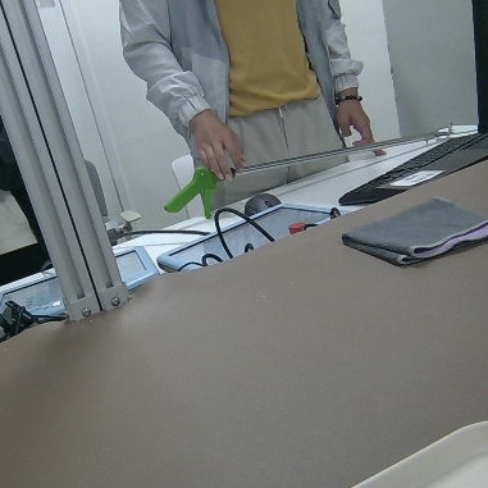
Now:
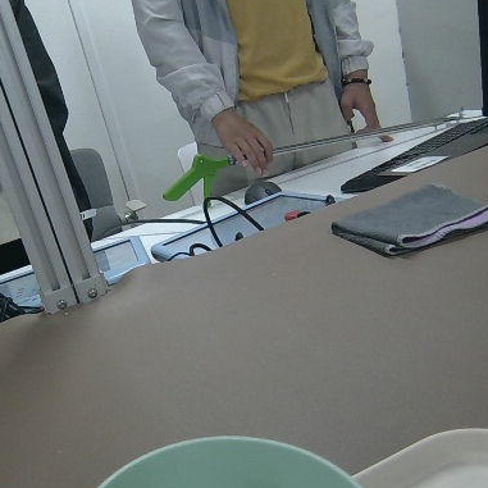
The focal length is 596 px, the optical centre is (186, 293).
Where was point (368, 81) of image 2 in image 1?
[359, 98]
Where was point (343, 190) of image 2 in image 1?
[342, 202]
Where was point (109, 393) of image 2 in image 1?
[146, 395]
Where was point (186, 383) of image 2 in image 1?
[220, 384]
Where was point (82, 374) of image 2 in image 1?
[116, 377]
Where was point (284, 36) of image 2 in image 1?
[282, 53]
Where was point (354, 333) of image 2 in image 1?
[376, 337]
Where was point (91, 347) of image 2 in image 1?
[121, 352]
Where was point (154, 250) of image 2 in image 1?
[160, 260]
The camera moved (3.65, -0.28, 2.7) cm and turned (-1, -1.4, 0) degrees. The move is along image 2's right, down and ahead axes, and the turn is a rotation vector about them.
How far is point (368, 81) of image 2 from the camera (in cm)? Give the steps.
In image 1: (359, 98)
Lens distortion: small
Corrected for the turn = (359, 98) rotated by (1, 1.4, 0) degrees = (376, 85)
Parallax in x = 376 − 368 = 8 px, too small to triangulate
Estimated depth ≈ 150.8 cm
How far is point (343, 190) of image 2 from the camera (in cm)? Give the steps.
In image 1: (342, 202)
Lens distortion: small
Corrected for the turn = (342, 202) rotated by (1, 1.4, 0) degrees = (358, 191)
Parallax in x = 358 − 343 = 15 px
Pixels from centre = 358 − 186 = 172 px
Depth = (focal length × move right − pixels from centre × move ahead) / parallax = (596 × 3.65 − 172 × 2.7) / 15 = (2175.4 − 464.4) / 15 = 1711 / 15 = 114.1 cm
